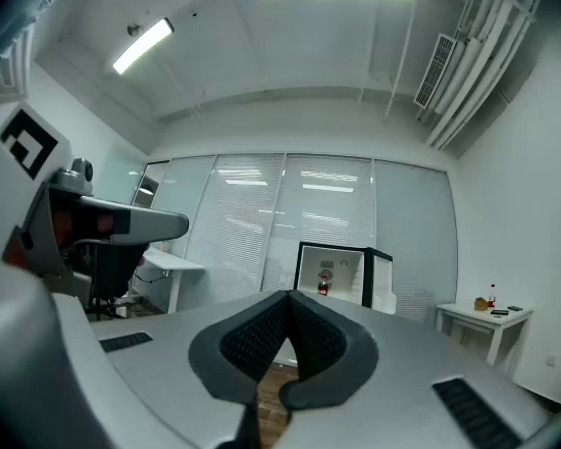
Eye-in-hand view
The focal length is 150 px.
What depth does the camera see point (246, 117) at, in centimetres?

217 cm.

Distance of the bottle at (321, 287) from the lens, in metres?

0.89 m.

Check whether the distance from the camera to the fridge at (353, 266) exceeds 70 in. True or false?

False.

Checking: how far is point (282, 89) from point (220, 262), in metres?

2.68 m.

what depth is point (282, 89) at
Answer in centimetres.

194 cm.

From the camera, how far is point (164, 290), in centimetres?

182 cm.

